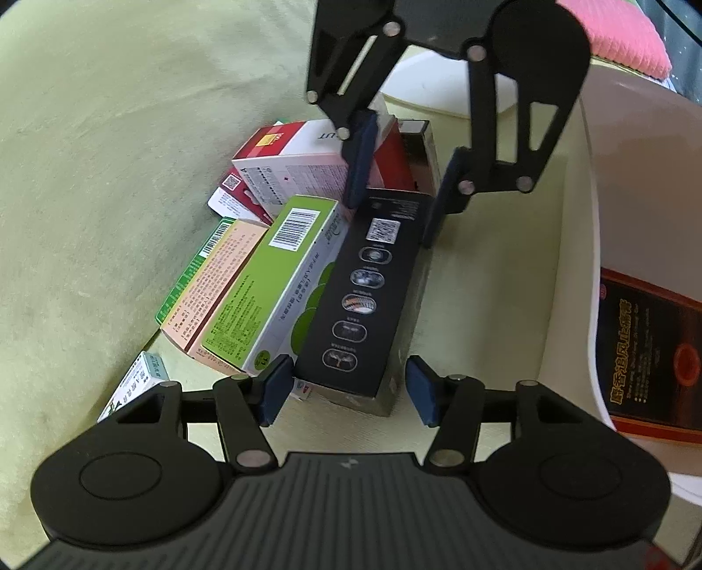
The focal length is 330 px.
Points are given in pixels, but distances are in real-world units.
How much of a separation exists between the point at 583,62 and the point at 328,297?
0.524 feet

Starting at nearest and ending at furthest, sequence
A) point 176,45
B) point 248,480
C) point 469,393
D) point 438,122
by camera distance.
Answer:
point 248,480 < point 469,393 < point 176,45 < point 438,122

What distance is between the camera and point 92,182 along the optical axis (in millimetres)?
189

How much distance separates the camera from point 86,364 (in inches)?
9.34

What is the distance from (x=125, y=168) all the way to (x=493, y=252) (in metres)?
0.305

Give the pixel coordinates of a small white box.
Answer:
[136, 386]

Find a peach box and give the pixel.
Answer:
(220,285)

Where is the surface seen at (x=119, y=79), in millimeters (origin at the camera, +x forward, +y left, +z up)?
(170, 181, 163)

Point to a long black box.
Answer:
[369,298]

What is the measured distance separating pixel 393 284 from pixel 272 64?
27.8 cm

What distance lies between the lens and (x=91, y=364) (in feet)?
0.798

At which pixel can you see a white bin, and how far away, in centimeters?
(592,263), 9.6 centimeters

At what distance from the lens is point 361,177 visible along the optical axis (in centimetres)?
17.6

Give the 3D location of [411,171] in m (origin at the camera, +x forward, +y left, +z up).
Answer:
(0.233, -0.045, 0.087)

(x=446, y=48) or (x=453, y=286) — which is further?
(x=453, y=286)

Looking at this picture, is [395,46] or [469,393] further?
[395,46]

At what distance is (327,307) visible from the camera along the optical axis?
0.541 feet

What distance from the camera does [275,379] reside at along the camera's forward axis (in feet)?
0.408

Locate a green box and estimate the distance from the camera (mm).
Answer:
(281, 281), 187 mm

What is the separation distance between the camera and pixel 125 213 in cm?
22.5

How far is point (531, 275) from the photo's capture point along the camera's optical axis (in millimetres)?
220

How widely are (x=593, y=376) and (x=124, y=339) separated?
1.184ft
